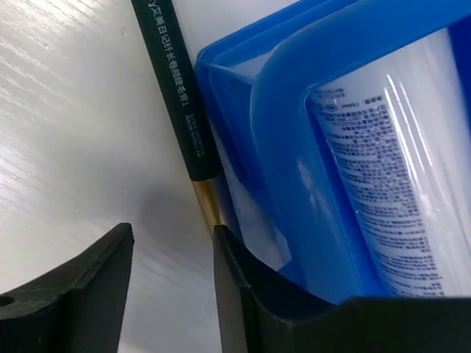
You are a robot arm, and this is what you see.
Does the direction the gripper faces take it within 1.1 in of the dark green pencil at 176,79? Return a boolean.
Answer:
false
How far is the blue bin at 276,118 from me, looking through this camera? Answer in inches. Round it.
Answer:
about 3 in
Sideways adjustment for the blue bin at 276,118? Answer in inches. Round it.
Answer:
1 in right
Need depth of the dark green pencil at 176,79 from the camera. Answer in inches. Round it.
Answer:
about 5 in
